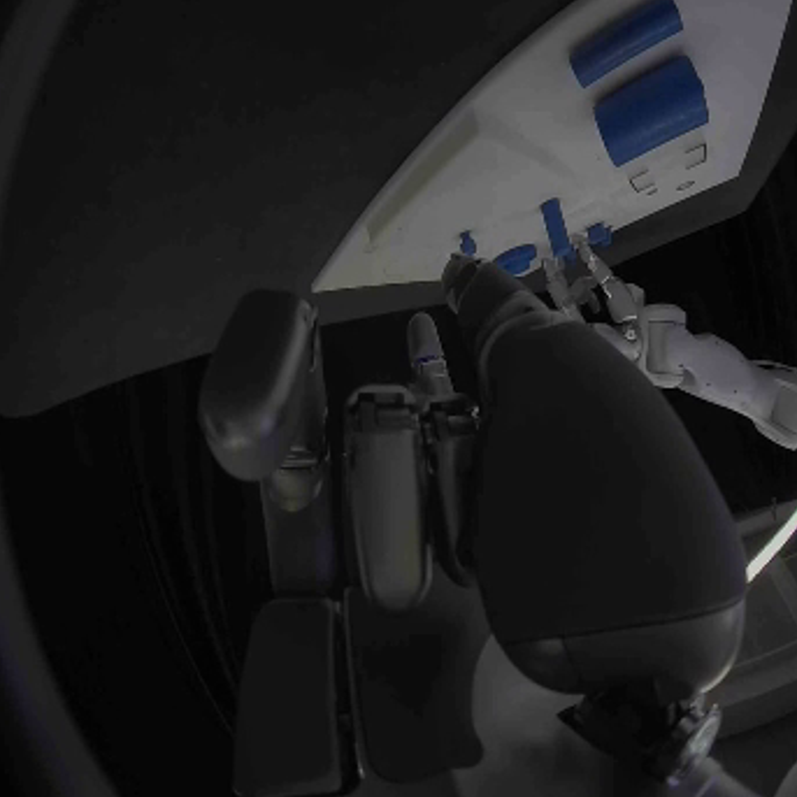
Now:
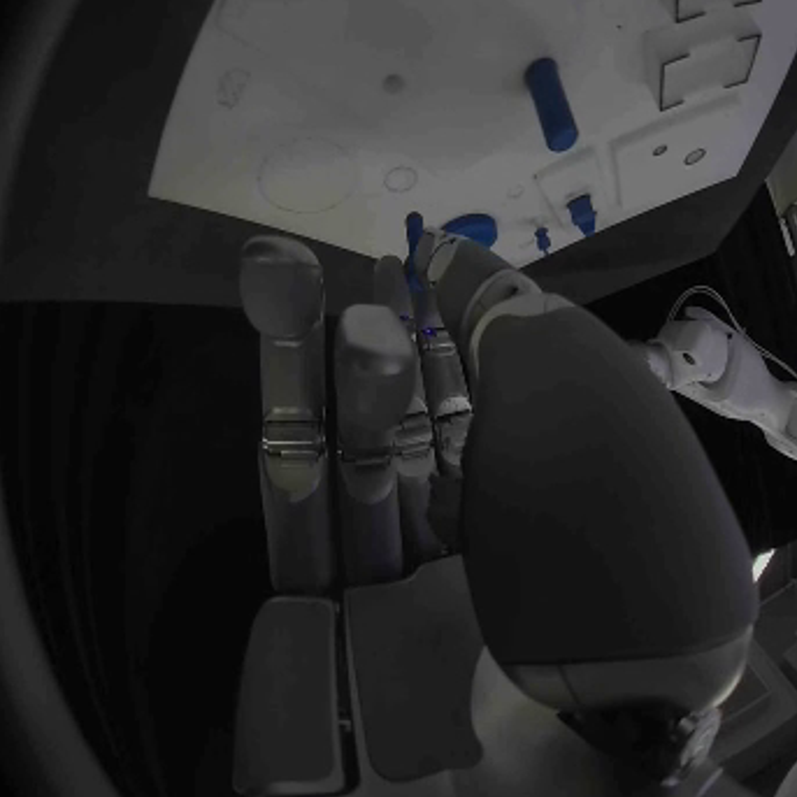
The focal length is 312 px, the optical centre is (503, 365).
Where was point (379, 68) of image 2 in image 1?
[454, 232]
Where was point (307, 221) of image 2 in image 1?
[409, 277]
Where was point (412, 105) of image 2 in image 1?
[473, 234]
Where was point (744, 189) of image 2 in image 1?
[754, 177]
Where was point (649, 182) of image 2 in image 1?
[651, 202]
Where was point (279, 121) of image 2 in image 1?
[396, 252]
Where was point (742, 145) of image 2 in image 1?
[733, 163]
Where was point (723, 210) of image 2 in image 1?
[738, 191]
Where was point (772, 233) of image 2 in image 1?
out of view
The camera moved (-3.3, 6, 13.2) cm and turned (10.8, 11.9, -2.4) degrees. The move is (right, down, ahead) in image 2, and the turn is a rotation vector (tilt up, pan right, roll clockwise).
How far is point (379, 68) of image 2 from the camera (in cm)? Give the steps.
Match in image 1: (454, 232)
Lens distortion: too large to triangulate
Estimated depth: about 10.5 cm
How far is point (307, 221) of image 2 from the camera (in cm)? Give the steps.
Match in image 1: (409, 277)
Lens distortion: too large to triangulate
Estimated depth: about 19.3 cm
